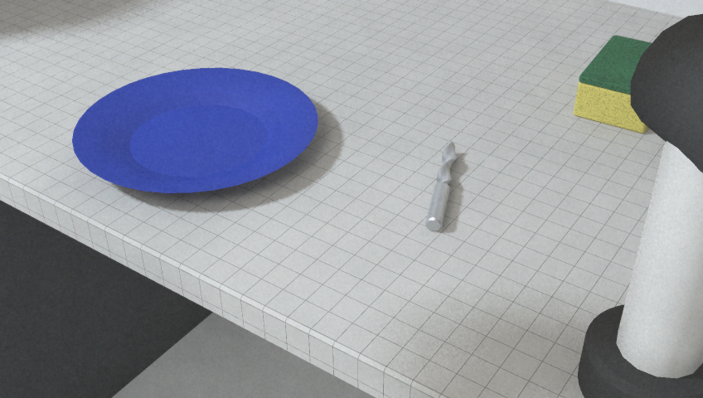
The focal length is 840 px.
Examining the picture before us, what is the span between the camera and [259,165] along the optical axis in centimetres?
64.5

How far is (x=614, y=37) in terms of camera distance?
30.01 inches

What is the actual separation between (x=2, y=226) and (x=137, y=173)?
544mm

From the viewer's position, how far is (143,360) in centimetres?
143.9

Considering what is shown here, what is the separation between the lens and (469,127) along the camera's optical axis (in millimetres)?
712

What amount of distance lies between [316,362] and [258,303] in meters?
0.05

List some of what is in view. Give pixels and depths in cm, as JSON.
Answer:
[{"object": "plate", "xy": [195, 130], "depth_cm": 70.3}]

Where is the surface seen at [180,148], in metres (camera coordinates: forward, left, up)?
(0.681, 0.139, 0.041)

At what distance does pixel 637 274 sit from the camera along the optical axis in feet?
1.39

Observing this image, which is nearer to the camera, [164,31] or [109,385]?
[164,31]

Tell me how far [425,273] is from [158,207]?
20.7cm

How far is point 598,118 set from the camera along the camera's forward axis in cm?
71.3

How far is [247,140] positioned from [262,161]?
45 mm

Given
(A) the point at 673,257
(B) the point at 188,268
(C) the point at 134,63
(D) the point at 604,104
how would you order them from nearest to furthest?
1. (A) the point at 673,257
2. (B) the point at 188,268
3. (D) the point at 604,104
4. (C) the point at 134,63

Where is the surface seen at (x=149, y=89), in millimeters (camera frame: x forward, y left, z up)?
(740, 178, 97)

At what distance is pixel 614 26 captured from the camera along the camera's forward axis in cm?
87.5

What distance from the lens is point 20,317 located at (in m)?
1.17

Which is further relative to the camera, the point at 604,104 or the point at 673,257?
the point at 604,104
